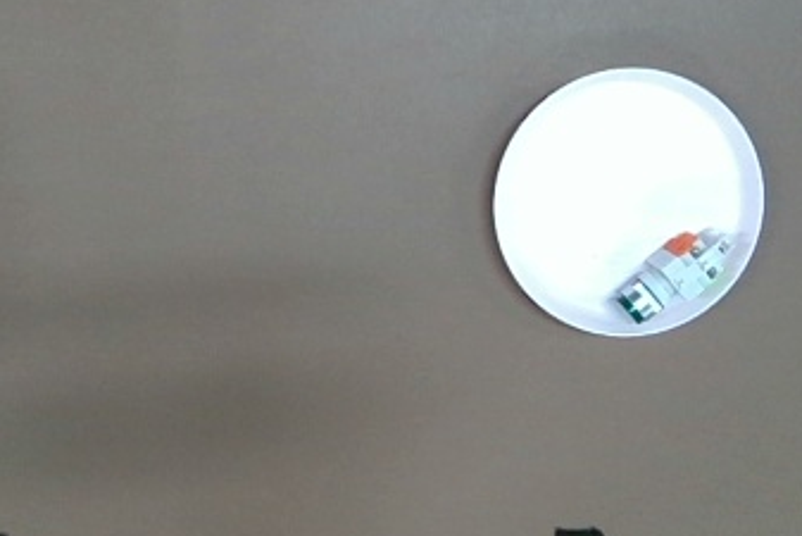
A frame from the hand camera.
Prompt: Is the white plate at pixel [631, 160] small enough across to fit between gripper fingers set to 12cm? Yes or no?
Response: no

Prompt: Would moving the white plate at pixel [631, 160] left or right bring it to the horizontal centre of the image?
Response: left

